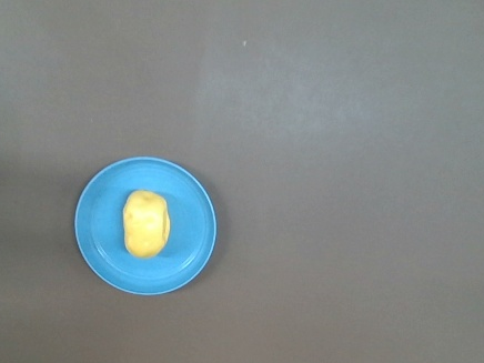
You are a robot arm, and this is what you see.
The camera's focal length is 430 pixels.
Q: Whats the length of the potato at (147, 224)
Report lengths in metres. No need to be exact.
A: I'd guess 0.09 metres.
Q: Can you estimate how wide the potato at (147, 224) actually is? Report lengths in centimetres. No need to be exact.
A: Just about 6 centimetres.
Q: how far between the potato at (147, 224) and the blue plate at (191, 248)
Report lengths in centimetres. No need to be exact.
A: My estimate is 9 centimetres.
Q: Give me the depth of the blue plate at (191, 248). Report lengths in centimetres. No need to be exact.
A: It's roughly 63 centimetres from the lens.
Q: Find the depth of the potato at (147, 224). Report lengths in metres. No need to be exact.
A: Close to 0.57 metres.
